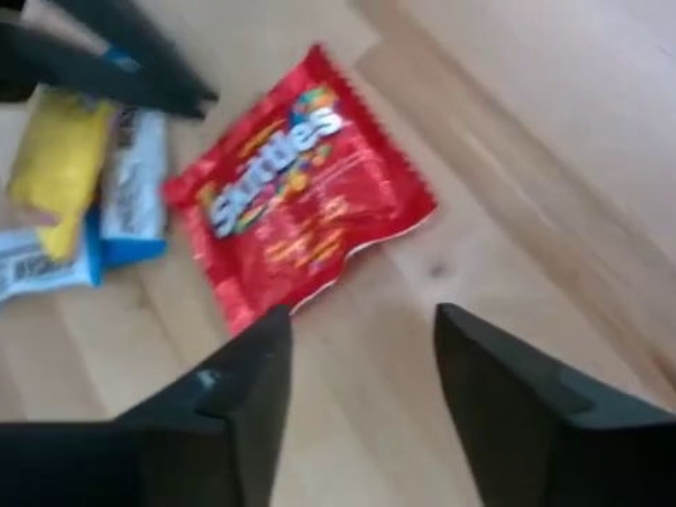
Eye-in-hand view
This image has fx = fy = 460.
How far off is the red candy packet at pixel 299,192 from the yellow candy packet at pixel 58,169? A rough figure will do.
~9 centimeters
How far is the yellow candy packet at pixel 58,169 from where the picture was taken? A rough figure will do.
~17 centimeters
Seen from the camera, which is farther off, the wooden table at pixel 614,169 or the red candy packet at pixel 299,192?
the red candy packet
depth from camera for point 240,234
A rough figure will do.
~16 centimeters
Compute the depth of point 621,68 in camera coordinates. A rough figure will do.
~13 centimeters
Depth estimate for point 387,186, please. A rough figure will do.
~14 centimeters
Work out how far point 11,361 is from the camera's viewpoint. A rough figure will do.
~21 centimeters
